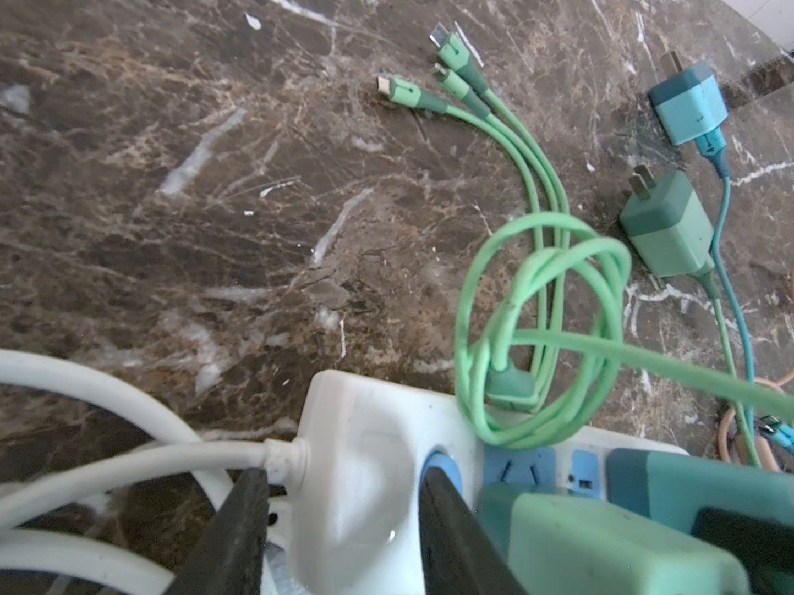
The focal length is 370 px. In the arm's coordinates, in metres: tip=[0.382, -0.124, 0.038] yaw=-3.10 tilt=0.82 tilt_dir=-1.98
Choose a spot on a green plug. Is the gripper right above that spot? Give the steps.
Green plug: pixel (664, 220)
Where the gripper would land: (339, 492)
Gap right in the picture ≈ 0.207 m
Gap up in the picture ≈ 0.108 m
Picture right, in the arm's axes = (cos(yaw), sin(yaw)) = (cos(-3.10), sin(-3.10)) = (-0.999, -0.042)
Picture up, in the arm's axes = (-sin(yaw), cos(yaw)) = (0.042, -0.999)
Move = gap right × picture right + gap up × picture up = 0.207 × (-0.999, -0.042) + 0.108 × (0.042, -0.999) = (-0.202, -0.117) m
Goal = tip + move = (0.382, -0.124) + (-0.202, -0.117) = (0.180, -0.241) m
Distance to move = √((-0.202)² + (-0.117)²) = 0.233 m
Lined up (within 0.02 m)? 0.233 ≥ 0.02, so no
